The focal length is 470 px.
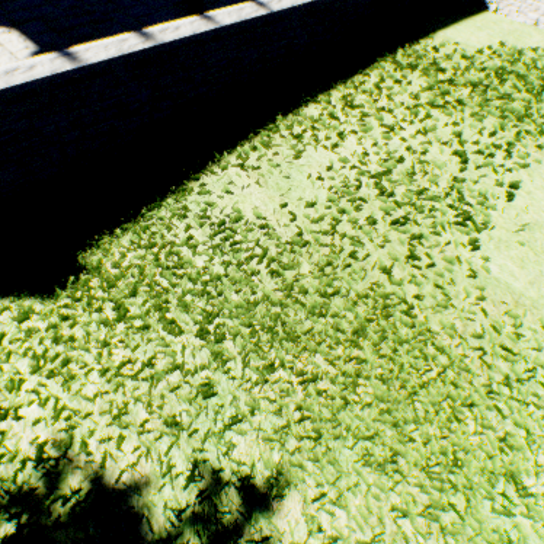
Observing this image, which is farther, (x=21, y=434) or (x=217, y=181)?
(x=217, y=181)

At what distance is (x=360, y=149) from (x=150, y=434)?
11.9 feet

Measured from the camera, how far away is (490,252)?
4491mm

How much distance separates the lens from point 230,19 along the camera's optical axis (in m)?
4.66

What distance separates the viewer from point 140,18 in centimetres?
622

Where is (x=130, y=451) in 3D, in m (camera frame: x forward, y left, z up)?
(3.26, 0.97, -1.18)

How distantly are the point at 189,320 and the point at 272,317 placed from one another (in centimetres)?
66

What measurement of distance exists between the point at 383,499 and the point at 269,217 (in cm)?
240

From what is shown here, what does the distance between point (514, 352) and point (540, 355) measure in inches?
8.9

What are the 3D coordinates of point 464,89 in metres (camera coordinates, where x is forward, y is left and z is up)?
(6.21, -2.55, 2.47)

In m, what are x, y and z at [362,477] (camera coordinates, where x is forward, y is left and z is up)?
(3.29, -0.55, -1.28)

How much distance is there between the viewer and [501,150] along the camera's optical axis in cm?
544

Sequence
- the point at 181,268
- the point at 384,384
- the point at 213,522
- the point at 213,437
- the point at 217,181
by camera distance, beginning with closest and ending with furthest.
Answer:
the point at 213,522, the point at 213,437, the point at 384,384, the point at 181,268, the point at 217,181

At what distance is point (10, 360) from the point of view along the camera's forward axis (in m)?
3.49

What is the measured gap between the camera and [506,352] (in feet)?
12.9

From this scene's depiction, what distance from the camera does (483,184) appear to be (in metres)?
5.04

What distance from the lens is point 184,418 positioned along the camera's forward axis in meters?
3.42

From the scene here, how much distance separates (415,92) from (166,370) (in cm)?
481

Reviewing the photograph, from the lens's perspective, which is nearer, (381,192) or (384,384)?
(384,384)

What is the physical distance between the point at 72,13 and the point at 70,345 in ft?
16.9

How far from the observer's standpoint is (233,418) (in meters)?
3.37

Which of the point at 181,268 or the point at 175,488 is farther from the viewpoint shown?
the point at 181,268

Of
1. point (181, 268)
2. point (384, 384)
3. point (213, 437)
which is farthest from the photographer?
point (181, 268)
